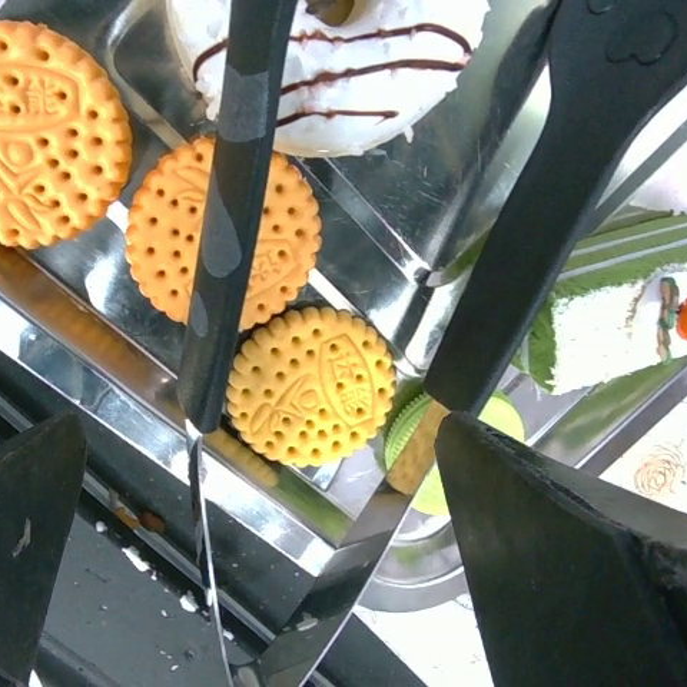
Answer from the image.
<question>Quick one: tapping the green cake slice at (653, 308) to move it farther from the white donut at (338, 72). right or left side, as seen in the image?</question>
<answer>left</answer>
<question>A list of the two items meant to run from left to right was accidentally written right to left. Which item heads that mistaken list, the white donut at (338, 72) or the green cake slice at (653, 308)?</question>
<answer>the green cake slice</answer>
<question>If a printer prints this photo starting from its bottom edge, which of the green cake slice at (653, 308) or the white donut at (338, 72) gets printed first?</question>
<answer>the green cake slice</answer>
